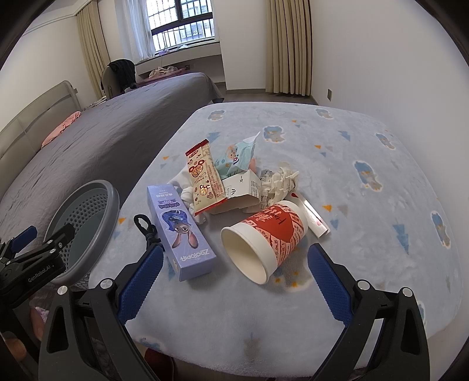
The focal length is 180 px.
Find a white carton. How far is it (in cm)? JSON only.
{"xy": [242, 190], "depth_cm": 21.7}
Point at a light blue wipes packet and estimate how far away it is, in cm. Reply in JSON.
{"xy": [234, 157], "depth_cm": 23.1}
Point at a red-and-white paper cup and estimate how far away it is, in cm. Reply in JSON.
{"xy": [265, 237], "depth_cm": 16.1}
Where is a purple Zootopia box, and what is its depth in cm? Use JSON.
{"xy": [179, 229], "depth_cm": 20.8}
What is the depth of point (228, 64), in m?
1.771
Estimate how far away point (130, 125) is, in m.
0.611
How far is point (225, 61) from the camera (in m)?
1.742
